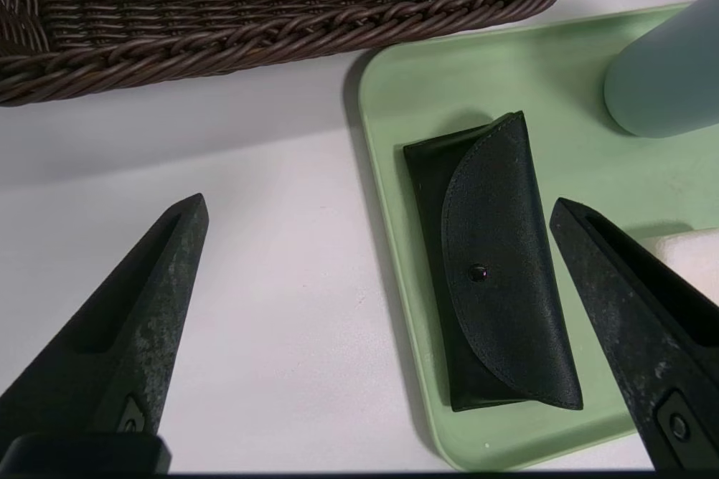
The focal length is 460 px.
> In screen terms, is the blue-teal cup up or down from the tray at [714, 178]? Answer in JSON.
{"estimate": "up"}
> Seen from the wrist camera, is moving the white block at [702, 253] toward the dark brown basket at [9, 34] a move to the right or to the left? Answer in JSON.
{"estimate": "left"}
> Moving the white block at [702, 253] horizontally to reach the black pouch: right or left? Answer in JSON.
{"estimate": "left"}
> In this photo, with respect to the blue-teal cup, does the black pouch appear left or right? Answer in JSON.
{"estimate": "left"}
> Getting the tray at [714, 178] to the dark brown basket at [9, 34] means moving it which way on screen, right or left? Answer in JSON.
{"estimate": "left"}
